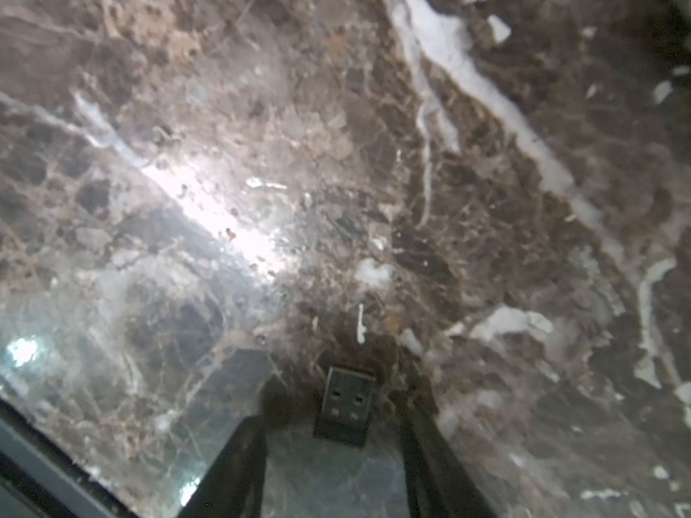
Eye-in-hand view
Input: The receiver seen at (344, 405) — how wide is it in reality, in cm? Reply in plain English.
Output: The true width of the receiver seen at (344, 405) is 1.4 cm.
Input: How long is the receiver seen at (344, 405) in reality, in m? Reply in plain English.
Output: Tip to tip, the receiver seen at (344, 405) measures about 0.021 m.
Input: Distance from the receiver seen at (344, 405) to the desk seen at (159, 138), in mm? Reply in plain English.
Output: The straight-line distance between the desk seen at (159, 138) and the receiver seen at (344, 405) is 80 mm.
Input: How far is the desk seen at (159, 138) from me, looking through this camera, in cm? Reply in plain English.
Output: From the viewpoint of this photo, the desk seen at (159, 138) is 8.8 cm away.
